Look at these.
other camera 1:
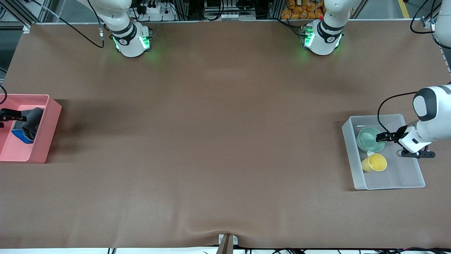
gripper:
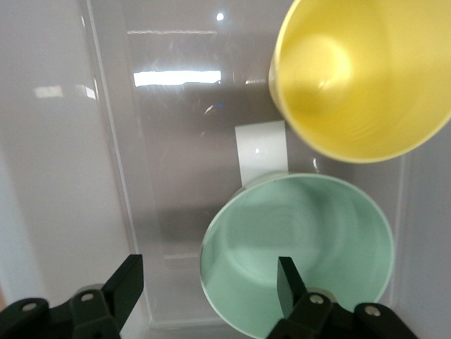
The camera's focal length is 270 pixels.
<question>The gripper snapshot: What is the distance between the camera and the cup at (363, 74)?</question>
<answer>Around 17.0 cm.</answer>
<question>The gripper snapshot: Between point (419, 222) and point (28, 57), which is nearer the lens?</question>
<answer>Point (28, 57).</answer>
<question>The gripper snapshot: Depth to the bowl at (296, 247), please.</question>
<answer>Around 22.0 cm.</answer>
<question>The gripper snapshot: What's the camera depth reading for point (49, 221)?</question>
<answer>Around 21.1 cm.</answer>
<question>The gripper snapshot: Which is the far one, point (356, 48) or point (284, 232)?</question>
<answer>Point (284, 232).</answer>
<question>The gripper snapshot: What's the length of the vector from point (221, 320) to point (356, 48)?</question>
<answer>Around 23.5 cm.</answer>
